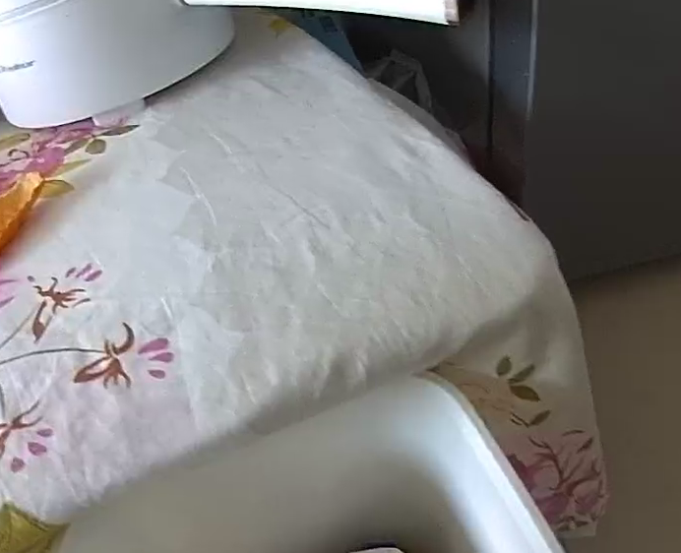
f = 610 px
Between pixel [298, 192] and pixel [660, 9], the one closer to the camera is pixel [298, 192].
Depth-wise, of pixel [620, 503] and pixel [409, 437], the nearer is pixel [409, 437].
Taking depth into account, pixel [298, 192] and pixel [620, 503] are 40cm apart.
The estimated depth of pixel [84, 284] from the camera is 31cm.
